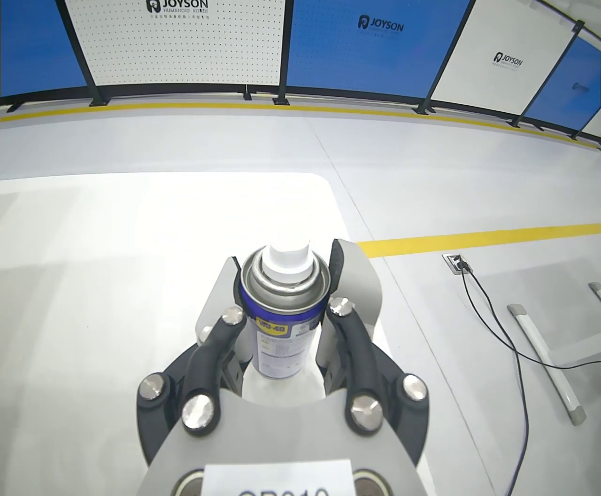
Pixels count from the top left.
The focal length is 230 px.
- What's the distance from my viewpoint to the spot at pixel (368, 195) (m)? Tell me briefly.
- The depth of the spot at pixel (368, 195) is 1.31 meters.
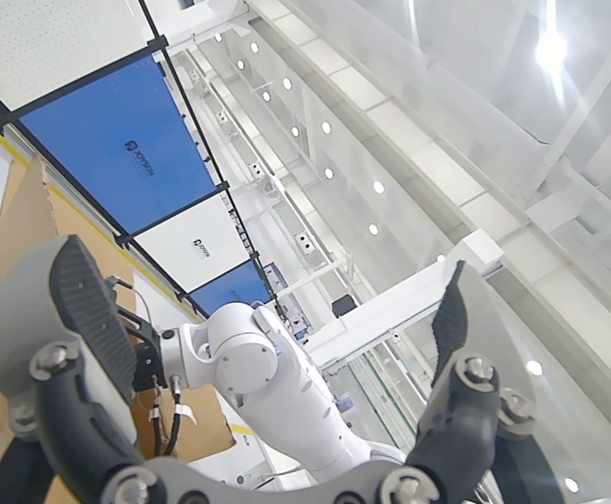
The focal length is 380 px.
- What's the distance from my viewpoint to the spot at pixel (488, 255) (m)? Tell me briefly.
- The depth of the spot at pixel (488, 255) is 6.70 meters.
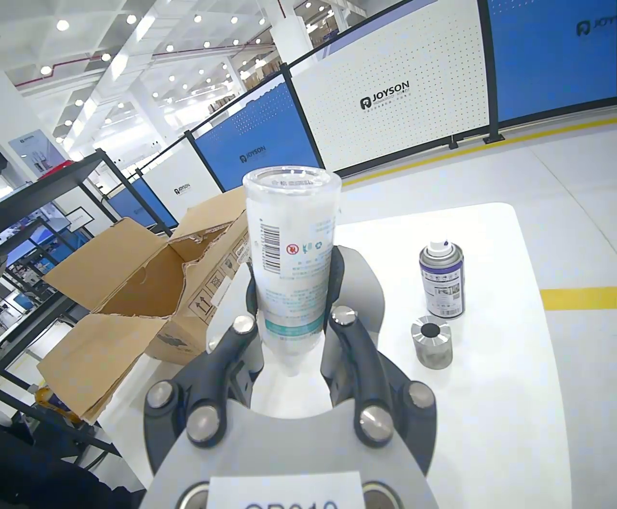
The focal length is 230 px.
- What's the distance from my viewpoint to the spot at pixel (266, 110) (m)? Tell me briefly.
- The depth of the spot at pixel (266, 110) is 2.37 meters.
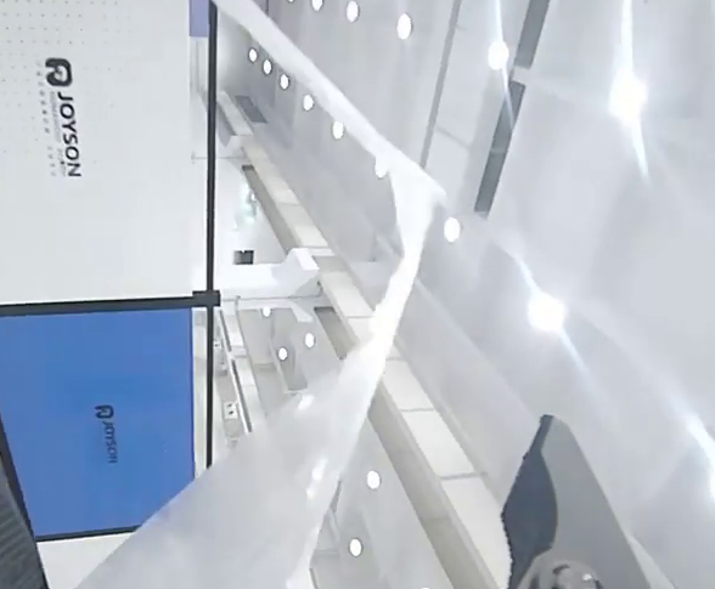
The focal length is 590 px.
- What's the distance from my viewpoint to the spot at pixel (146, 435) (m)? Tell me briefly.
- The depth of the spot at pixel (146, 435) is 2.86 meters.
